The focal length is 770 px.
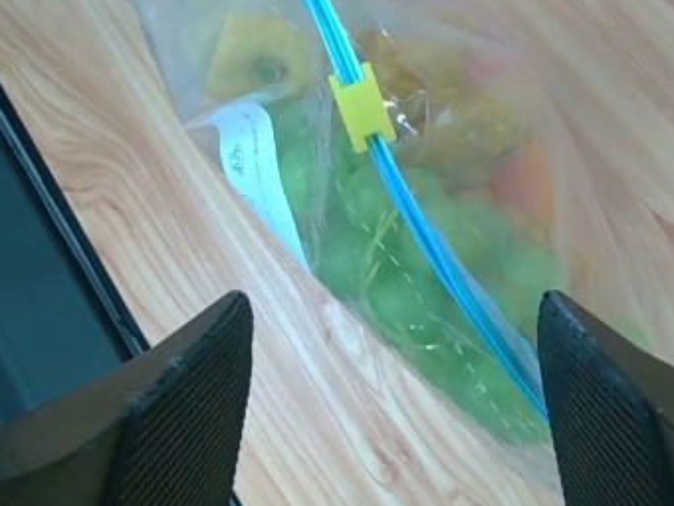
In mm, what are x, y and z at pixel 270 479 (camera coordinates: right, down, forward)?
(-26, 89, 314)

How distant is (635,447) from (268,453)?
0.779 feet

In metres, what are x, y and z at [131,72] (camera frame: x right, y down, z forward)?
(-0.094, -0.084, 0.360)

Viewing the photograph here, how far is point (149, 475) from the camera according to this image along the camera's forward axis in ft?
0.320

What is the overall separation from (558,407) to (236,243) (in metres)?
0.213

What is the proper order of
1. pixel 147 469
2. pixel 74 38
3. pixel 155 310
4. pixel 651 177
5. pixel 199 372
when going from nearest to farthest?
1. pixel 147 469
2. pixel 199 372
3. pixel 651 177
4. pixel 155 310
5. pixel 74 38

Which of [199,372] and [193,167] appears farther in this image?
[193,167]

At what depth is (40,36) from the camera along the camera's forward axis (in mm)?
377

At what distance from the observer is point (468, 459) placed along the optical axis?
0.292m

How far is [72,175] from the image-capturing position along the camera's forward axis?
0.361 meters

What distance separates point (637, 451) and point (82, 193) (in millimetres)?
310

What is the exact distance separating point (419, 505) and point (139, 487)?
0.219 meters

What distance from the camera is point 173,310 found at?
336 mm

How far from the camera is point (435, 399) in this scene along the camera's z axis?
0.298 m

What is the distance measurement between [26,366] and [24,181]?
0.085 metres

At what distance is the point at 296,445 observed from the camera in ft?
1.025

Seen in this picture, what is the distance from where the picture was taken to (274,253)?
12.85 inches

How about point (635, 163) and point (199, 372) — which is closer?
point (199, 372)

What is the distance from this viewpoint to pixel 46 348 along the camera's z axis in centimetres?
34.8

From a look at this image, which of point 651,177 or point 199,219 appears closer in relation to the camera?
point 651,177

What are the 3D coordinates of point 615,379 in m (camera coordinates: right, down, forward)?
(0.037, 0.017, 0.100)

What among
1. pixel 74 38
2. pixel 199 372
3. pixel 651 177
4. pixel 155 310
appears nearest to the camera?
pixel 199 372
